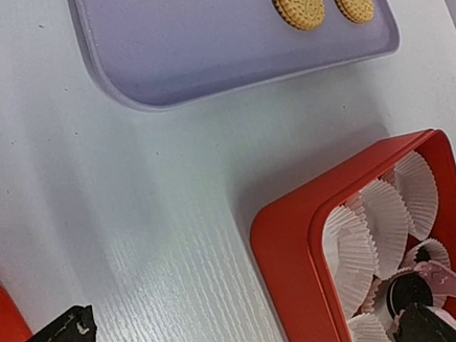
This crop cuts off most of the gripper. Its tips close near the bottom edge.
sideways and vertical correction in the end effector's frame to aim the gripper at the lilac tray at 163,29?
Left by 5.1cm and up by 6.6cm.
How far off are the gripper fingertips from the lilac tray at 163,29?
17.3cm.
